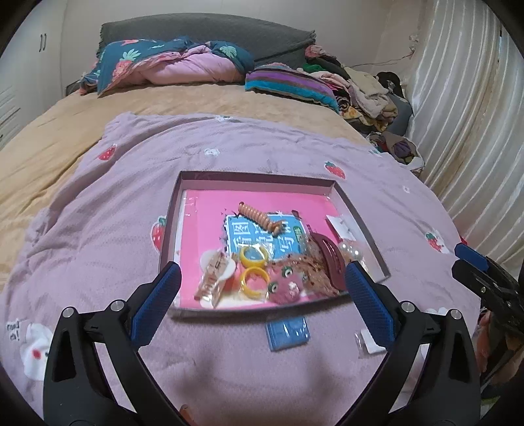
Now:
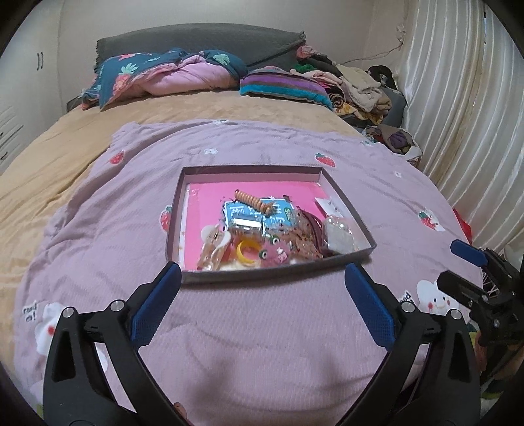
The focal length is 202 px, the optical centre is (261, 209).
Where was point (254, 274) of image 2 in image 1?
[262, 310]
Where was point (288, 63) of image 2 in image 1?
[298, 61]
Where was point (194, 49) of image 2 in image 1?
[201, 39]
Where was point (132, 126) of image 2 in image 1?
[127, 117]
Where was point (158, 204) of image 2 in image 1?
[149, 214]
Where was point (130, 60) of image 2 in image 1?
[133, 46]
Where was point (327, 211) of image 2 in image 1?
[340, 232]
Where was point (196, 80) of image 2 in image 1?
[200, 71]
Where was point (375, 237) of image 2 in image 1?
[388, 264]
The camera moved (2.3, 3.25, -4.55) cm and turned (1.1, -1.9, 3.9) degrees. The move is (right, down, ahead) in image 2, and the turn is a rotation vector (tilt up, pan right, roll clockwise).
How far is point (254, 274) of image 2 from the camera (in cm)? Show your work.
Same point in image 1: (262, 310)
Lens distortion: too large to triangulate
Estimated depth ≈ 23.7 cm
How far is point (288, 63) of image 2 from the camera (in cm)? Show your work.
Same point in image 1: (298, 61)
Lens distortion: too large to triangulate
Estimated depth ≈ 165.6 cm
